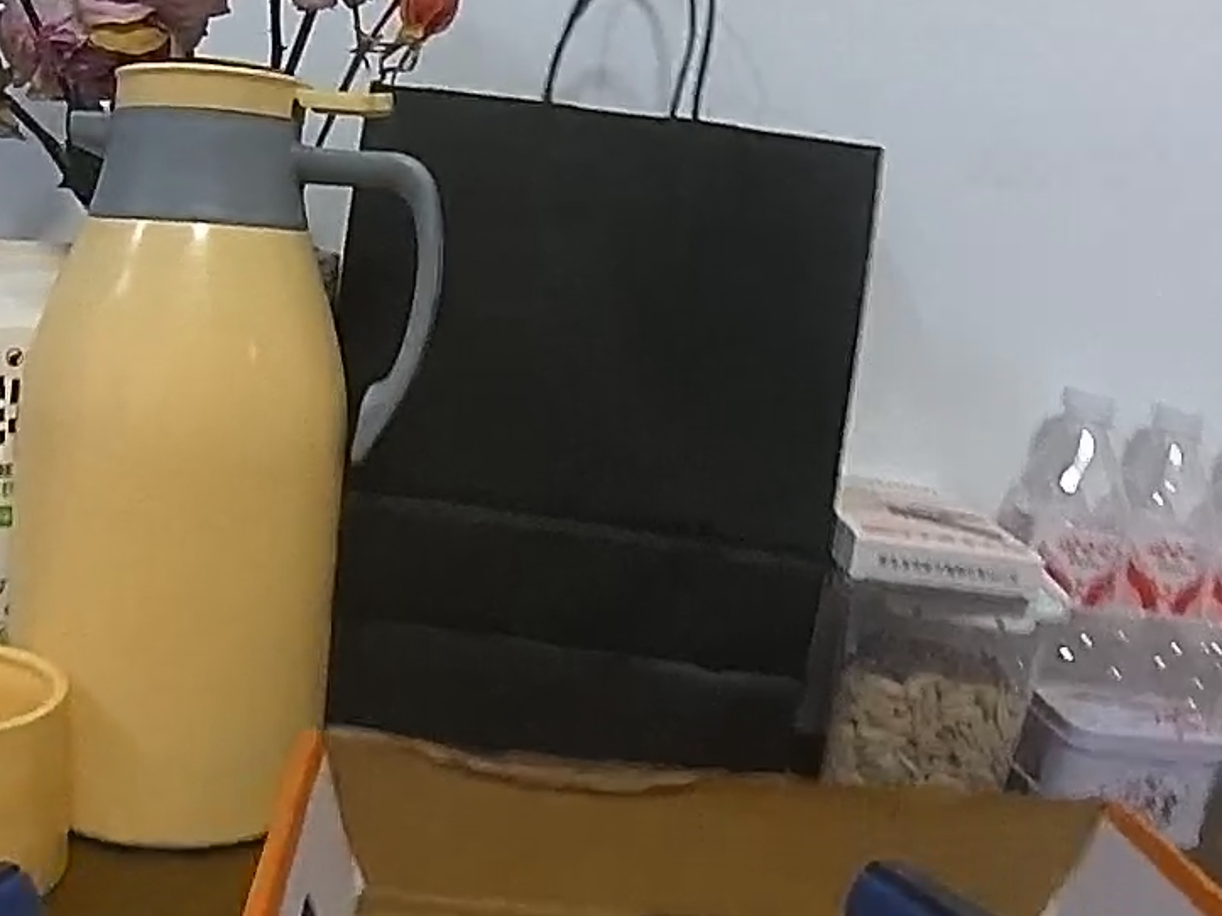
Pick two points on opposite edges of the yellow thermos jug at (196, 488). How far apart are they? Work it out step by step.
Real span ≈ 31.2 cm
Edges: (119, 841), (288, 77)
Span in the image = √((288 − 119)² + (841 − 77)²) = 782 px
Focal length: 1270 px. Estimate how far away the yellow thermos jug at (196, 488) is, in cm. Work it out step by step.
Depth = focal length × real span ÷ span in the image = 1270 × 31.2 ÷ 782 = 50.7 cm
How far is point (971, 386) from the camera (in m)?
0.681
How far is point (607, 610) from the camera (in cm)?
61.3
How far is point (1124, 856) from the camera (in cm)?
43.9
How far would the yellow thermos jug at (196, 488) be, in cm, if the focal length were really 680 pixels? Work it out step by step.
Depth = focal length × real span ÷ span in the image = 680 × 31.2 ÷ 782 = 27.1 cm
